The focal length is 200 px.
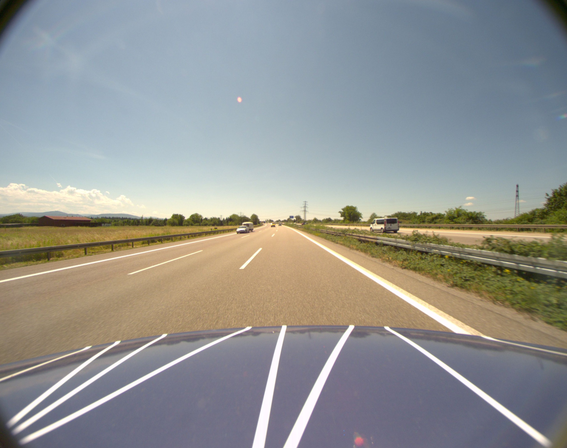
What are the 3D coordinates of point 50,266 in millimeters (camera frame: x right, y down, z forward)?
(-11447, 1958, 9727)

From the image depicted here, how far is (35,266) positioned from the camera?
9.61 metres

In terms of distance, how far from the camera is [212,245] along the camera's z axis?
1656 cm

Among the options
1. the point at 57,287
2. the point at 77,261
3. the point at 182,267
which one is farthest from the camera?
the point at 77,261

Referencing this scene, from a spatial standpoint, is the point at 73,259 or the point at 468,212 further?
the point at 468,212

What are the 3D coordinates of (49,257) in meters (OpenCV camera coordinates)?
(-12.89, 1.69, 10.91)

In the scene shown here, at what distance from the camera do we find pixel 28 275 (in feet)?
25.8

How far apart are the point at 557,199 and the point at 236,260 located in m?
29.8

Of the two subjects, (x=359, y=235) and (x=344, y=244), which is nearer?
(x=359, y=235)

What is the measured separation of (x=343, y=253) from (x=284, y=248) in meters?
4.15

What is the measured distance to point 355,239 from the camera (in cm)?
1358

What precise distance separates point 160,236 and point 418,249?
84.1 ft

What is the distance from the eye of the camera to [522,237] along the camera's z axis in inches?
629

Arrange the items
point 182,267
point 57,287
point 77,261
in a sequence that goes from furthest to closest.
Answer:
point 77,261 > point 182,267 > point 57,287

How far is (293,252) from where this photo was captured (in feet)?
36.6

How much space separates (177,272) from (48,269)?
7002mm

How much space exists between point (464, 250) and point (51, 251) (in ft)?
61.0

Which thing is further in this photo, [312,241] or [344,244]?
[312,241]

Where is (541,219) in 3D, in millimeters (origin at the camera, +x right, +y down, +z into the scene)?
(26359, -679, 20428)

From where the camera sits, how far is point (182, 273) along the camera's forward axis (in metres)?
7.29

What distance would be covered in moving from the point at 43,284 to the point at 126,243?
1060 cm

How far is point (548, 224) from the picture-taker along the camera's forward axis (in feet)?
61.1

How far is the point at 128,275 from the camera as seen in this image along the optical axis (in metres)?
7.28
